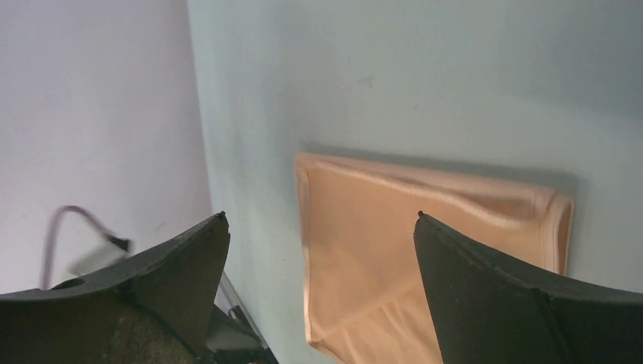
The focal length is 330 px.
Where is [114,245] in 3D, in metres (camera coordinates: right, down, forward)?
(-0.199, 0.060, 0.307)

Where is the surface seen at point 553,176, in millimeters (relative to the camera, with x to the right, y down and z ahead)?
(109, -3, 154)

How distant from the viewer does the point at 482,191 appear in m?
0.18

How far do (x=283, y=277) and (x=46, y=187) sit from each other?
540 mm

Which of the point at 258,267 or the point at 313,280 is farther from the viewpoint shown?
the point at 258,267

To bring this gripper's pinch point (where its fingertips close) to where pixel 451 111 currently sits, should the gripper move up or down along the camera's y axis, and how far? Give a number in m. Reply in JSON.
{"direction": "up", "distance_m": 0.059}

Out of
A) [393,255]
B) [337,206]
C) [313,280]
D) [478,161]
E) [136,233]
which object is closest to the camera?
[478,161]

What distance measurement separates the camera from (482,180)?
0.598 ft

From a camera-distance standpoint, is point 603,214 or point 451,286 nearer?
point 451,286

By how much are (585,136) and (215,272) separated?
166 mm

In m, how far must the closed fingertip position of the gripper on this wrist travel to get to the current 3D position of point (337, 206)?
0.16

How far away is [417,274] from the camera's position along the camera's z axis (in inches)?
9.49

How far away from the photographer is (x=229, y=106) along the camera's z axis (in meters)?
0.53

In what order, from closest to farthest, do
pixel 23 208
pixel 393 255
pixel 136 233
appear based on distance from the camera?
pixel 393 255 → pixel 23 208 → pixel 136 233

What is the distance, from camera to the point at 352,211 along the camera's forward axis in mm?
293

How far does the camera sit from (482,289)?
0.278ft

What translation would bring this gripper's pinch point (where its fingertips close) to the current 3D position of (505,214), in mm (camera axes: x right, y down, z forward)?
(95, 0, 19)

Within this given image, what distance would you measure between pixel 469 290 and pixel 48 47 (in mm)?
773

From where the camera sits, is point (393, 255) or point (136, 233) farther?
point (136, 233)

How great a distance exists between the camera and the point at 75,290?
6.4 cm

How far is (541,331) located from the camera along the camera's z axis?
0.204 ft

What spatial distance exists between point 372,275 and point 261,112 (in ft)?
0.84

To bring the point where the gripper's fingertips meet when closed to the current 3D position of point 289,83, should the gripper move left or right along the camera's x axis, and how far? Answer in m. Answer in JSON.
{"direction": "left", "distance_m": 0.036}

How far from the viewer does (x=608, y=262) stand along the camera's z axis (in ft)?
0.47

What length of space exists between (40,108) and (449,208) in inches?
29.26

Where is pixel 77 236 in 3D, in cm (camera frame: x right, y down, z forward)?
(-54.5, 12.1, 71.5)

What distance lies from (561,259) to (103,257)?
13.49 inches
